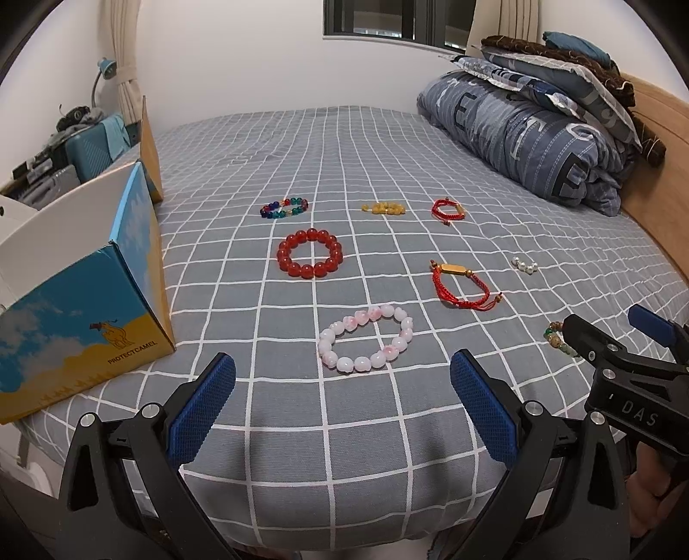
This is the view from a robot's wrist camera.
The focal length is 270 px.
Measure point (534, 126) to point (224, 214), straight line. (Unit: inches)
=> 28.9 inches
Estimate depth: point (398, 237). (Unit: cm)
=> 32.3 centimetres
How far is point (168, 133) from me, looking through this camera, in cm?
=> 91.7 centimetres
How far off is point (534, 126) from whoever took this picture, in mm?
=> 451 millimetres
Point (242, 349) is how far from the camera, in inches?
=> 7.6 inches
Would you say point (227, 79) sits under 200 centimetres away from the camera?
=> Yep
